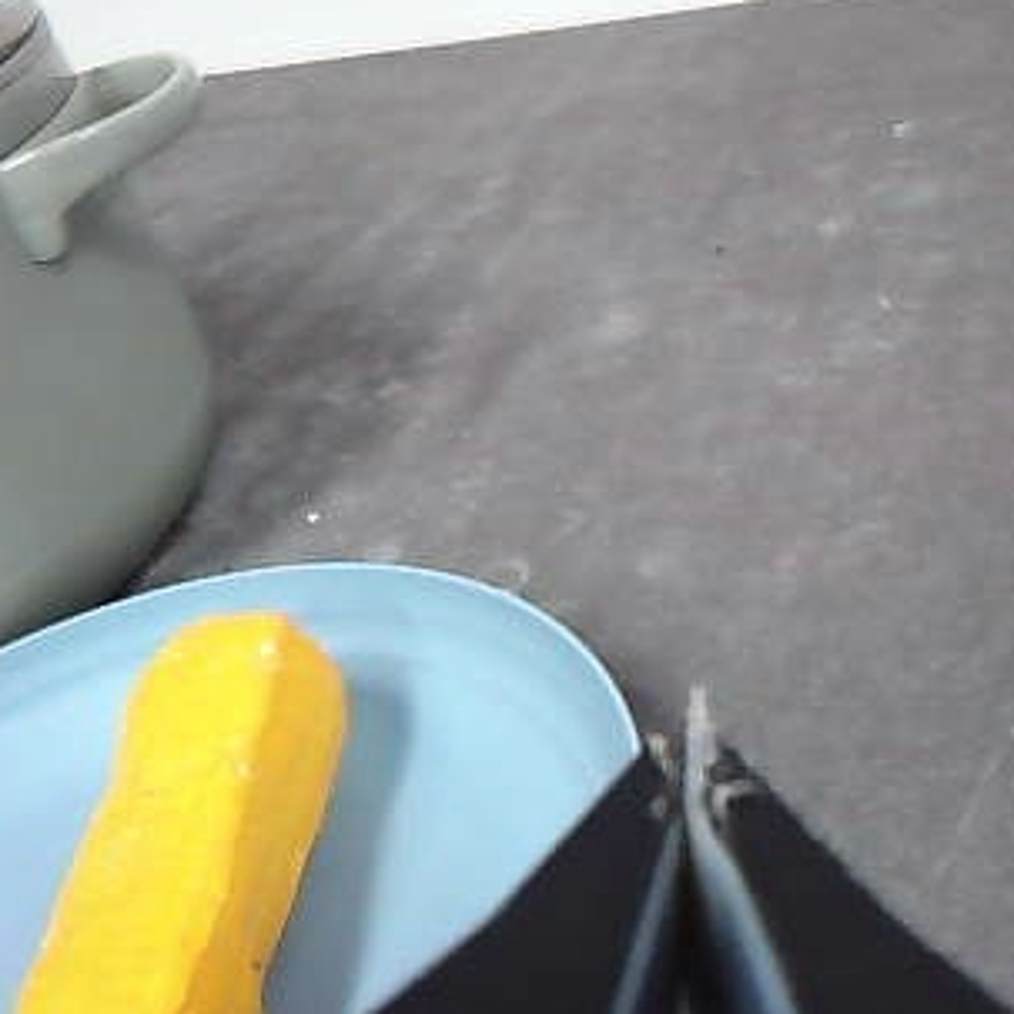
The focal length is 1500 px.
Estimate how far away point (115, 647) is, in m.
0.35
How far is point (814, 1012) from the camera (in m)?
0.08
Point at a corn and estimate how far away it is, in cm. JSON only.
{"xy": [182, 878], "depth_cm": 25.6}
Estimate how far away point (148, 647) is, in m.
0.35
